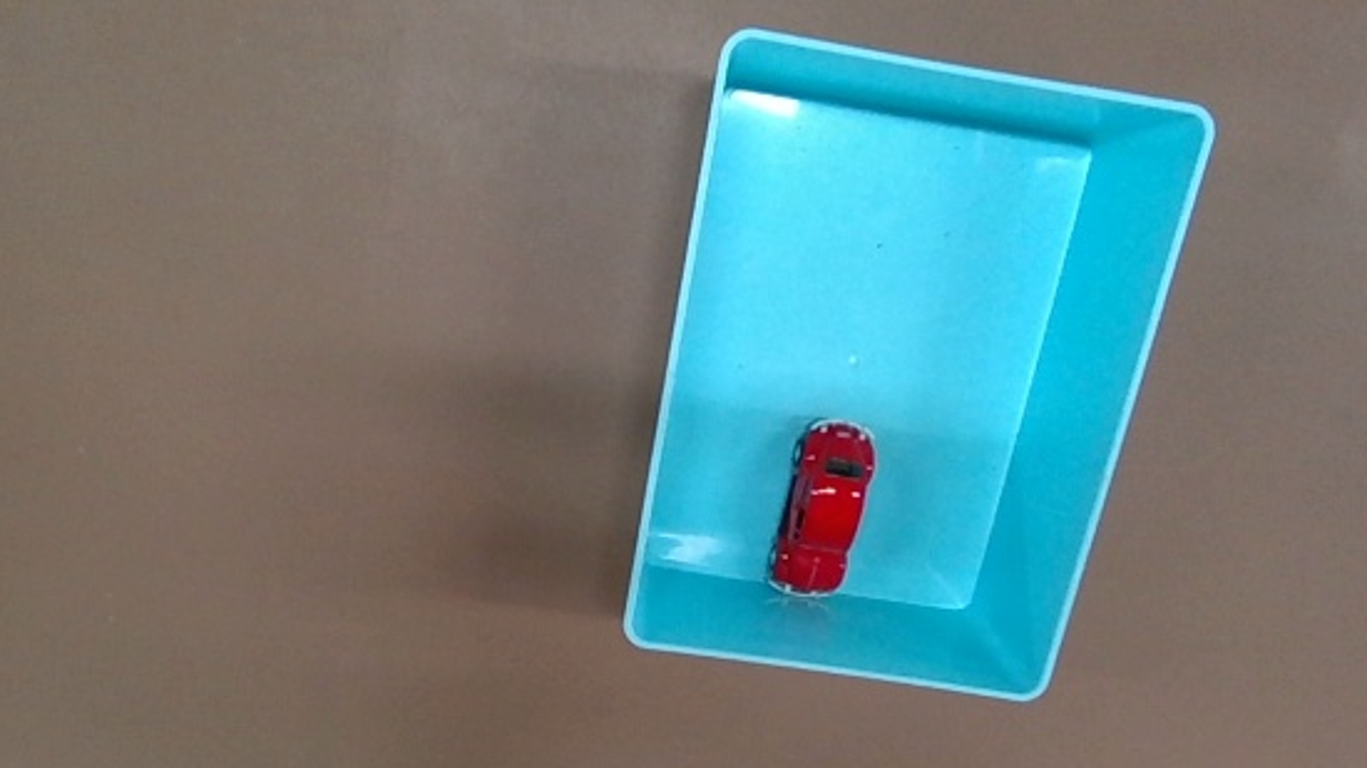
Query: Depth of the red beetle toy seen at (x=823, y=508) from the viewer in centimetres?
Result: 57.2 centimetres
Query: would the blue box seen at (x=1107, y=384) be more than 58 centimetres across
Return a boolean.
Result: false
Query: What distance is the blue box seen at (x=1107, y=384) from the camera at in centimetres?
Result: 51.2 centimetres
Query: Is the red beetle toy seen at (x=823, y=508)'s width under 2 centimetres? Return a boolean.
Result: false
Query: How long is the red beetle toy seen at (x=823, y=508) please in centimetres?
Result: 10.8 centimetres
